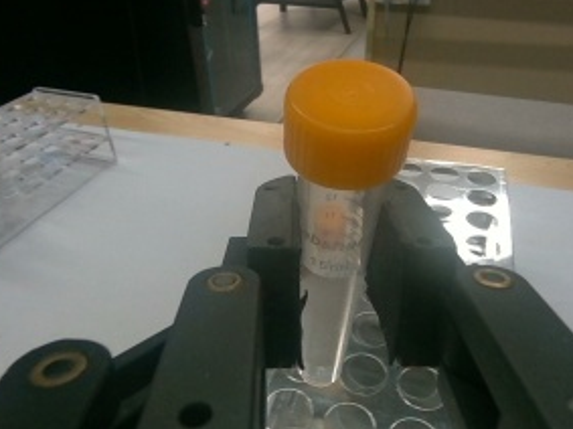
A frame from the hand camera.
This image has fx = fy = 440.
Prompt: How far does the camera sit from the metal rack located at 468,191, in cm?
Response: The metal rack located at 468,191 is at a depth of 27 cm.

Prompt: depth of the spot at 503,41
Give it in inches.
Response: From the viewpoint of this photo, the spot at 503,41 is 52 in away.

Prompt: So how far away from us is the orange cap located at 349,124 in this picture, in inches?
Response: The distance between the lens and the orange cap located at 349,124 is 2 in.

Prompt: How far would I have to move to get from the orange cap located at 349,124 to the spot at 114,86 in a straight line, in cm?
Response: The real-world distance between the orange cap located at 349,124 and the spot at 114,86 is approximately 162 cm.

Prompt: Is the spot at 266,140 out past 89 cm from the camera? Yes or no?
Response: No

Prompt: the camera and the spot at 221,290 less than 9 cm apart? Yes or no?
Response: Yes

